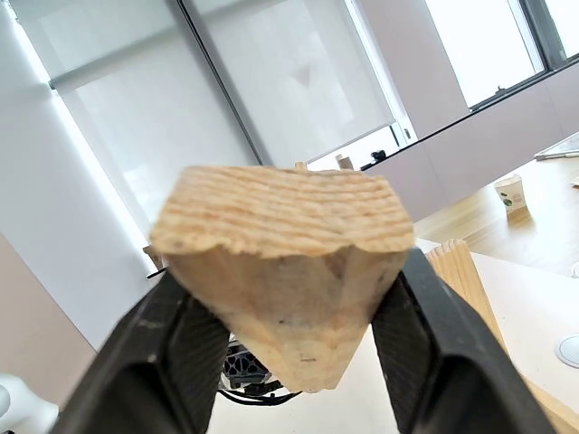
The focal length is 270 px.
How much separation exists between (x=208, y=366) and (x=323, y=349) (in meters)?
0.033

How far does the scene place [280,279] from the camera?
0.060 metres

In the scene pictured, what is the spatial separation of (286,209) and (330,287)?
0.066 ft

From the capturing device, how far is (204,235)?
56mm

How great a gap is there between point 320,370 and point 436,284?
0.054m

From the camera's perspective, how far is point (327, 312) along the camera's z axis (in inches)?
2.68

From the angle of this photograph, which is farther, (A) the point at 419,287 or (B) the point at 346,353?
(B) the point at 346,353

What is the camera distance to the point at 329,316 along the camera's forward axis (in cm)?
6.9

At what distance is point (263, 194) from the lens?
63 mm

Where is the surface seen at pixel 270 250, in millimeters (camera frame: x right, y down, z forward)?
(-5, 5, 55)

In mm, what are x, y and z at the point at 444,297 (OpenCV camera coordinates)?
(33, 16, 61)

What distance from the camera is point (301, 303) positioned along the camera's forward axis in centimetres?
6.5

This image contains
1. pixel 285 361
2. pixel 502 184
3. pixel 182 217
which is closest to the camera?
pixel 182 217

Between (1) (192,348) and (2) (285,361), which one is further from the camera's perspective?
(2) (285,361)

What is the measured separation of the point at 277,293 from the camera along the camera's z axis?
62 mm

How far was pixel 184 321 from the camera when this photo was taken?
60 mm

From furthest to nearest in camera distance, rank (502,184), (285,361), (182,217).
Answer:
(502,184), (285,361), (182,217)

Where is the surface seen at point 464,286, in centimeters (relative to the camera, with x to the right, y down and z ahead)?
(14.8, 5.2, 24.2)

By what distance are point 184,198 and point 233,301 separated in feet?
0.087

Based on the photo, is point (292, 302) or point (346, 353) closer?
point (292, 302)

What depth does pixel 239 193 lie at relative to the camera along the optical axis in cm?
6.3
